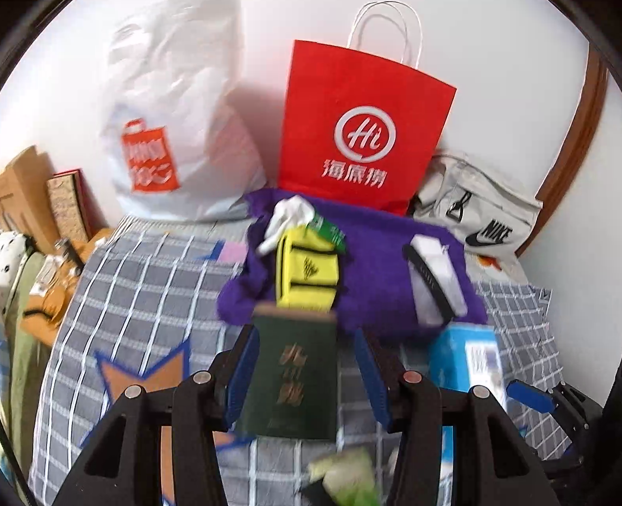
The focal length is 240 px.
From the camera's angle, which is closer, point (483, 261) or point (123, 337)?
point (123, 337)

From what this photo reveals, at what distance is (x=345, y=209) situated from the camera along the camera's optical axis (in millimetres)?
384

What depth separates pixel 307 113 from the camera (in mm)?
287

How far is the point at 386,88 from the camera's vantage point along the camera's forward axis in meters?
0.252

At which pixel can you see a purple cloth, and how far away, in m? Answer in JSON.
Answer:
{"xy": [381, 248], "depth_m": 0.377}

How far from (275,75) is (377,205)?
0.943ft

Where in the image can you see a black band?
(432,279)

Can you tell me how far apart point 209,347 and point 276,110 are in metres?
0.386

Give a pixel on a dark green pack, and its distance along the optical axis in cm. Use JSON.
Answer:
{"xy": [290, 381], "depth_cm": 16.9}

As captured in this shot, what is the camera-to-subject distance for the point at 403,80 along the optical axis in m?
0.241

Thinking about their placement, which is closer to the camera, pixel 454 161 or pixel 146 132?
pixel 146 132

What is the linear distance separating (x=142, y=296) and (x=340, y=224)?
31.0 centimetres

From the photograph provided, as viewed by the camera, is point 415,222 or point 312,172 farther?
point 415,222

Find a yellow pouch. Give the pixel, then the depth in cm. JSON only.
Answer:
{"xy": [306, 271], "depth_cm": 28.4}

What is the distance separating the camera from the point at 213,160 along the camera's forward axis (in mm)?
256

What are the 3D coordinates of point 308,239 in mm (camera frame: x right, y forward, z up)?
(-4, 302, 17)

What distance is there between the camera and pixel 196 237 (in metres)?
0.326

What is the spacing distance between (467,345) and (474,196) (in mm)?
277

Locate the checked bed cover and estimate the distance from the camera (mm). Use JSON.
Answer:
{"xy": [152, 271], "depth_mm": 274}

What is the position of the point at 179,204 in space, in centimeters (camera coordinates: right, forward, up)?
(-18.1, 29.6, 7.0)

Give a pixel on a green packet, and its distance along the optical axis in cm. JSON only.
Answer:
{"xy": [330, 232], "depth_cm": 31.3}

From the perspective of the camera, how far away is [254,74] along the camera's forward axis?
0.324 m

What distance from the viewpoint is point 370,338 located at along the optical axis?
99 mm
